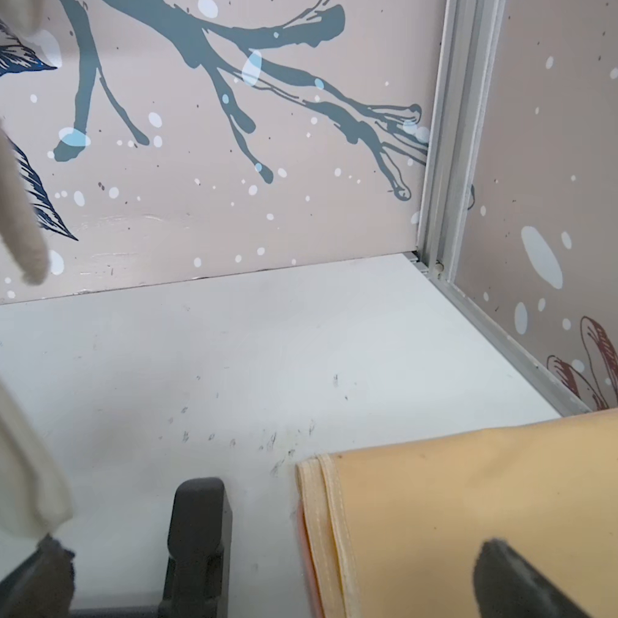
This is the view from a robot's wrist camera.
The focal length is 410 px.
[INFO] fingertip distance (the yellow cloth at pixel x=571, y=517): 18.9 cm.
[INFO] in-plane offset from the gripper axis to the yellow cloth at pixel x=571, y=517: Right 14.8 cm and down 8.5 cm.
